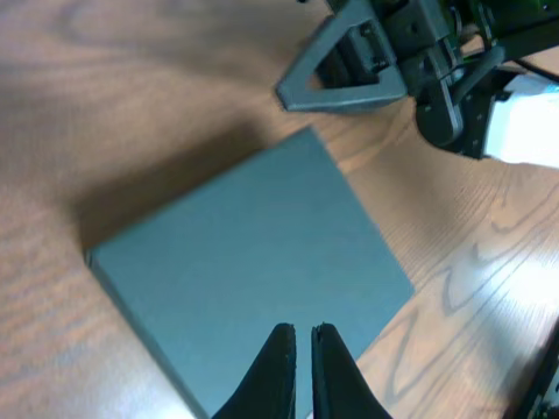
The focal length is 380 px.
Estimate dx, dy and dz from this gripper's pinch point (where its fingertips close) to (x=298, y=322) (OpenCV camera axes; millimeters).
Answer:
(8, 50, 185)

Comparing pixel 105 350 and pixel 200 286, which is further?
pixel 105 350

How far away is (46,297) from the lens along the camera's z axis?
29.1 cm

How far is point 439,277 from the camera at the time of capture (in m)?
0.471

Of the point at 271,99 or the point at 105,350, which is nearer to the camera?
the point at 105,350

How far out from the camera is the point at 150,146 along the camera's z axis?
352 mm

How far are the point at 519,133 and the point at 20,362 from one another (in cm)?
39.3

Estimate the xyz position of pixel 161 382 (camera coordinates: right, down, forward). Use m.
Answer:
(-0.094, 0.139, 0.309)

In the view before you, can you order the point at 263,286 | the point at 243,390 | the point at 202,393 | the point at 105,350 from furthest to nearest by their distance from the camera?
the point at 105,350 → the point at 263,286 → the point at 202,393 → the point at 243,390

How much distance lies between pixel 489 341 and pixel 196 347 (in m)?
0.419

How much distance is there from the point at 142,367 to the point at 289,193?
0.590 ft

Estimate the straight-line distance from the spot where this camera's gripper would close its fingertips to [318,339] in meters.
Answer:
0.013

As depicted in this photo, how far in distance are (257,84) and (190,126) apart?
0.318 ft

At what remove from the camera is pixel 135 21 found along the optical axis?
0.375 meters

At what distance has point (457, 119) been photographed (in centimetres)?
28.2

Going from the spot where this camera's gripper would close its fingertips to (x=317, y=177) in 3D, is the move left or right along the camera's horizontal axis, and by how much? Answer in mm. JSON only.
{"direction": "right", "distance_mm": 26}

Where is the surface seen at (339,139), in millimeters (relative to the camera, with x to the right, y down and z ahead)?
(73, -85, 453)

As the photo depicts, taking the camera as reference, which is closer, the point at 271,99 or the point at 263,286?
the point at 263,286

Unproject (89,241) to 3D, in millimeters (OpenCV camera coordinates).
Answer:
(-151, 25, 312)

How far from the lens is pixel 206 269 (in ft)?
0.860

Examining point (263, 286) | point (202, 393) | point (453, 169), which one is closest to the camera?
point (202, 393)

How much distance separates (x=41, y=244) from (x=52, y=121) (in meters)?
0.102

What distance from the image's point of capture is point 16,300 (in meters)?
0.283

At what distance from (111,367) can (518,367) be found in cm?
51.1

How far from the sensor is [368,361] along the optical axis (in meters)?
0.395

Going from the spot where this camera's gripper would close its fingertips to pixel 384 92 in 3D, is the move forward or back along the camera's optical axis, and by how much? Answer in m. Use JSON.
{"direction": "forward", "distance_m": 0.128}

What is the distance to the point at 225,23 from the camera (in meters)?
0.421
